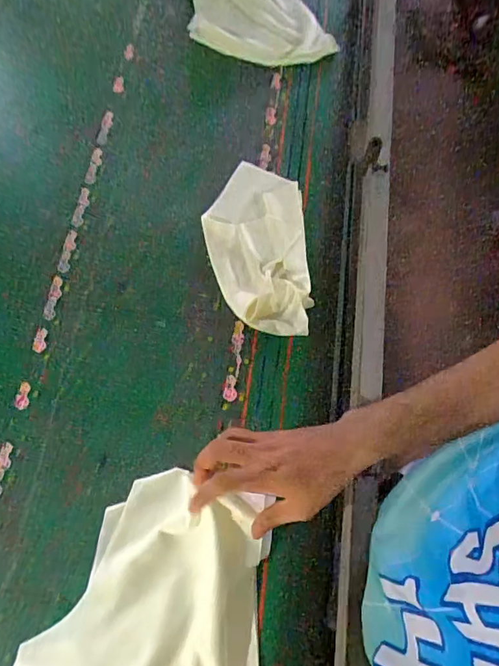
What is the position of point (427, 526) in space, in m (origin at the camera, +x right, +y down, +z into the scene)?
(0.144, 0.156, 0.369)

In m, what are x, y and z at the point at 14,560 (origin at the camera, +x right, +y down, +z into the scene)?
(-0.264, 0.257, 0.535)

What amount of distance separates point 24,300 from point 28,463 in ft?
0.727

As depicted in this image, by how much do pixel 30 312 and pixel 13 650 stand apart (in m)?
0.403

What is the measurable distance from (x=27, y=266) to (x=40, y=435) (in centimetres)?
24.3

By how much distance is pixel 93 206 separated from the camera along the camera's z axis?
0.757 metres

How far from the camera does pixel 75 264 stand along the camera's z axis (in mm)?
706

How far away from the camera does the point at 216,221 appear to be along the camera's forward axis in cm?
70.4

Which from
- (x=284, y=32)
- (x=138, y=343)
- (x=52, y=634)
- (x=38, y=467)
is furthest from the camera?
(x=284, y=32)

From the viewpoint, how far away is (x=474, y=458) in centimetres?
39.4

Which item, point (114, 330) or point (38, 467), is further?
point (114, 330)

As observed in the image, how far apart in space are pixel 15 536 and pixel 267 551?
0.289 m

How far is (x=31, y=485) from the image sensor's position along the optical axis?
567mm

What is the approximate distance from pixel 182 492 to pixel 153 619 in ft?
0.429

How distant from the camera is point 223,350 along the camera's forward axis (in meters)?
0.620

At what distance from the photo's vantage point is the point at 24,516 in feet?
1.815

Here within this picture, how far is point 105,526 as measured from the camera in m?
0.529

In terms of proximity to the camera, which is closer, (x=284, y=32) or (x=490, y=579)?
(x=490, y=579)

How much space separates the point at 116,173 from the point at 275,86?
0.958 feet

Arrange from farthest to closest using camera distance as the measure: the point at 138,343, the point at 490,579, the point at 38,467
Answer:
the point at 138,343 > the point at 38,467 > the point at 490,579

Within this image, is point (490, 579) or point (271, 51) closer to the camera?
point (490, 579)

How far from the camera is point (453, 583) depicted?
0.957 ft

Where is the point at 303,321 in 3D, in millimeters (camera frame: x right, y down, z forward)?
(70, -13, 622)
